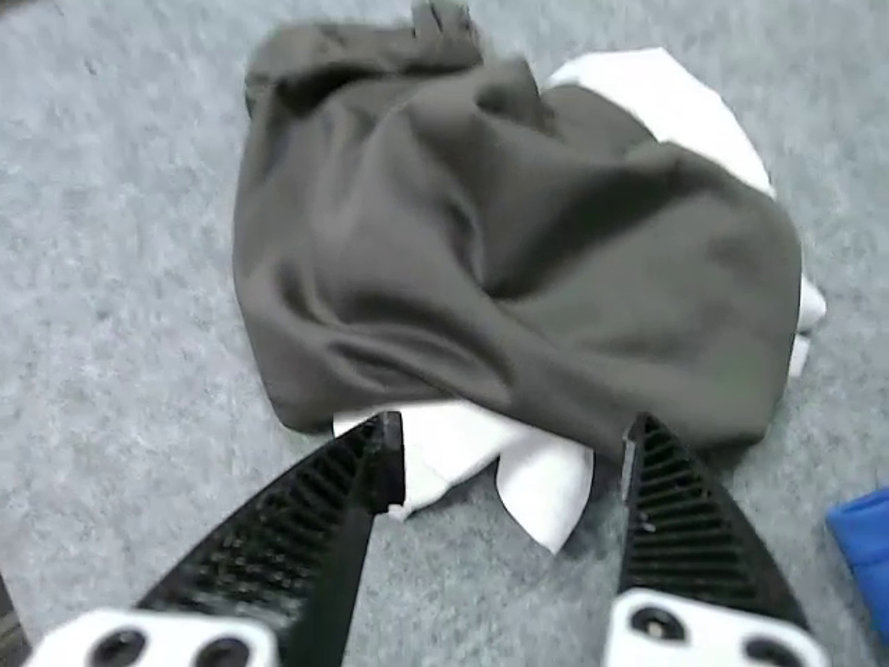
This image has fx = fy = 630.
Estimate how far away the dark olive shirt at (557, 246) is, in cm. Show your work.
Actual size ≈ 23.8 cm
Edges: (233, 219), (801, 268)
Apparent size = √((801 − 233)² + (268 − 219)²) = 570 px
Distance = focal length × actual size ÷ apparent size = 630 × 23.8 ÷ 570 = 26.3 cm
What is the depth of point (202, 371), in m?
0.283
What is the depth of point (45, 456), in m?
0.280
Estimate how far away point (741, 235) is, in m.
0.241
